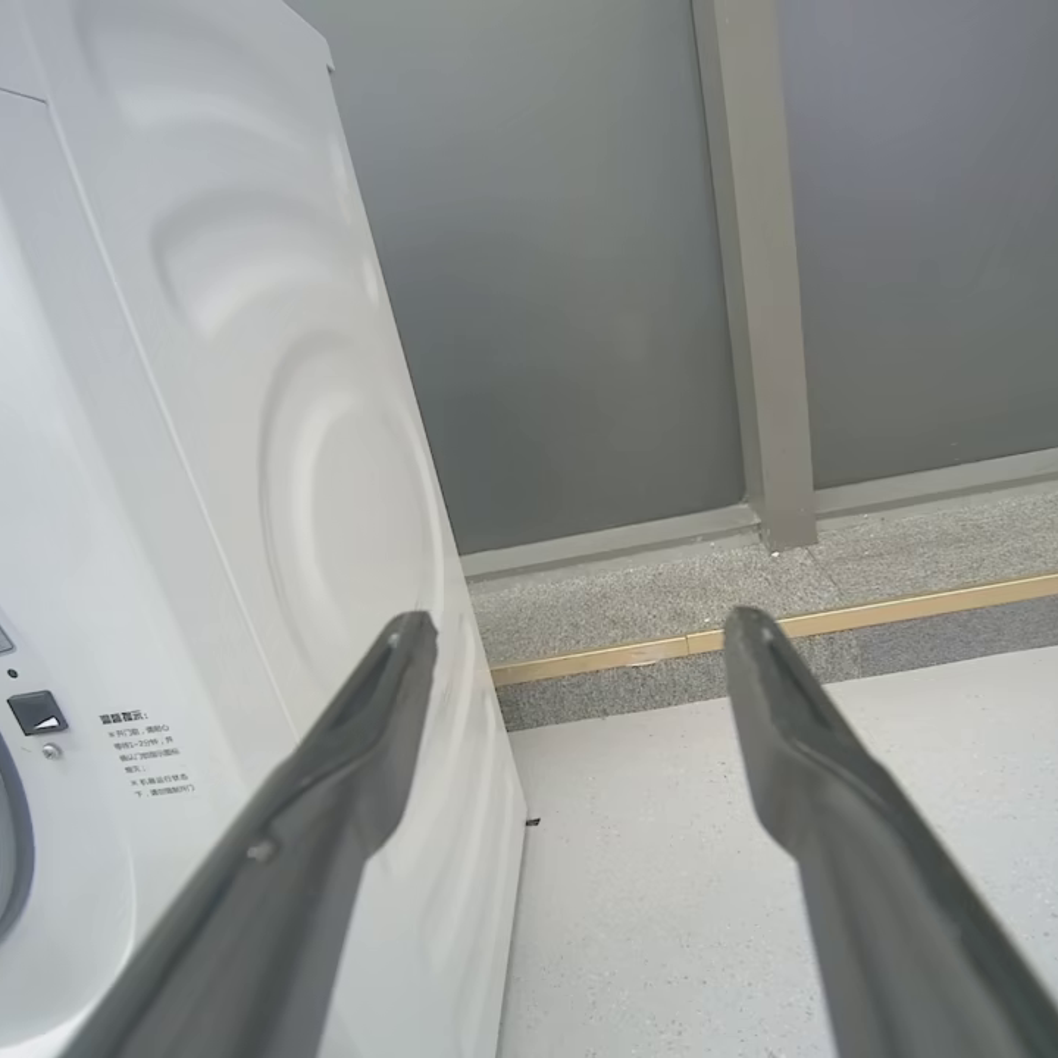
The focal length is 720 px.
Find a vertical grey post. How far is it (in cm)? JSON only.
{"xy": [754, 296], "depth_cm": 114.5}
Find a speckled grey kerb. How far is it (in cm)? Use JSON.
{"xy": [1041, 520], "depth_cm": 119.7}
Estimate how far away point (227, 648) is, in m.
0.358
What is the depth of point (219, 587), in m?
0.357
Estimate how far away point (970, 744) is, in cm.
94.1
